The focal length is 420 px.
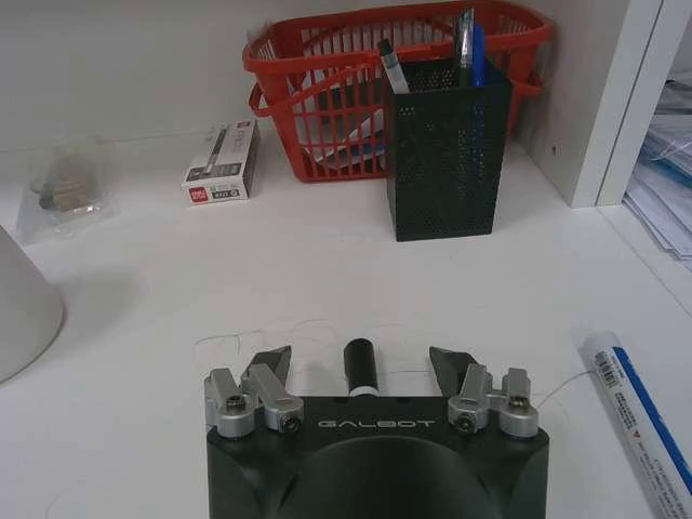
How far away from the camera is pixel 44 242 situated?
0.371 meters

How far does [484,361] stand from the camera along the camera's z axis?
229mm

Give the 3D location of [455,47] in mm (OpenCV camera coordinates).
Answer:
(81, -151, 294)

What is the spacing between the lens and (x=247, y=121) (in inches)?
19.13

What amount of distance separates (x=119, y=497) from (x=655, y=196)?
388 millimetres

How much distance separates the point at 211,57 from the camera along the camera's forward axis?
48.3 centimetres

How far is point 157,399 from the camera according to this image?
23.1 centimetres

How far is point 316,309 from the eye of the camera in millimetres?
273

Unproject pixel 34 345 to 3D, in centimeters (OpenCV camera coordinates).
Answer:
(-19.0, 5.1, 26.0)

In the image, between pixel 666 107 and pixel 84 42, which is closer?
pixel 666 107

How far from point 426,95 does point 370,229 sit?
11.6 centimetres

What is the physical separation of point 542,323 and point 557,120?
7.47 inches

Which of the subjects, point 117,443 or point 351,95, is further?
point 351,95

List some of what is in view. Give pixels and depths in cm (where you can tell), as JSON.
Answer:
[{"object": "mesh pen holder", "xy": [447, 151]}, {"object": "black pen", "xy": [358, 362], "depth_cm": 21.6}, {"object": "white desktop", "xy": [161, 324], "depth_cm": 27.5}]

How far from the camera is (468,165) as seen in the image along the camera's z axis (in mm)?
280

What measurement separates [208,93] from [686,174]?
18.87 inches

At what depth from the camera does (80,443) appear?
0.214 metres
